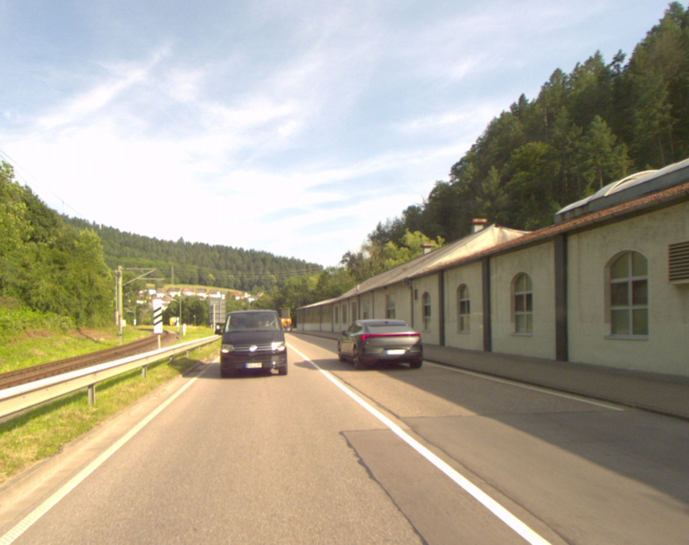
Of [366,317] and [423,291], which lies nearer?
[423,291]

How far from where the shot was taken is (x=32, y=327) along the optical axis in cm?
3506

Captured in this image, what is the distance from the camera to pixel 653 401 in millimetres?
9889

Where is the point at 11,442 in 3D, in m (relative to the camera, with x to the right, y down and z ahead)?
(-4.53, 2.28, 5.76)

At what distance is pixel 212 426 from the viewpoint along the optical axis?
7.56 meters

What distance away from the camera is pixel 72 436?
6143 mm

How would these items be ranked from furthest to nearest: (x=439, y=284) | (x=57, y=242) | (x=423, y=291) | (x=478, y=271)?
1. (x=57, y=242)
2. (x=423, y=291)
3. (x=439, y=284)
4. (x=478, y=271)

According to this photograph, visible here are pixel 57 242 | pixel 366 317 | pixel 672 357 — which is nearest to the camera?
pixel 672 357

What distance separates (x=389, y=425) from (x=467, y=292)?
52.7ft

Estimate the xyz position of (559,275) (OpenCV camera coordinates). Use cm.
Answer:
(617, 20, 1612)

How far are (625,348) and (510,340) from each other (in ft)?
18.5

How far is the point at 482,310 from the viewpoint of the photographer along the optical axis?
70.3 ft

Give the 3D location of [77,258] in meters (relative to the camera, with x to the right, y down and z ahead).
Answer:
(-34.52, -1.92, 58.39)

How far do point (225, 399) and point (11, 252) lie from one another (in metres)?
52.8

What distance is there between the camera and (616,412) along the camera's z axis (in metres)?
8.81

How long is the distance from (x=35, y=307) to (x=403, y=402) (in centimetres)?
4943

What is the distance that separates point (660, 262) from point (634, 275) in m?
0.98

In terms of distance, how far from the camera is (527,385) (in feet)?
39.0

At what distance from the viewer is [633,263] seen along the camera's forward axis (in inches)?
542

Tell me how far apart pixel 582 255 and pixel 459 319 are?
899 cm

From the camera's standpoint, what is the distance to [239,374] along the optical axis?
507 inches

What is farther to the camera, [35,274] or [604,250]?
[35,274]

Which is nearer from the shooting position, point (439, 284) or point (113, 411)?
point (113, 411)
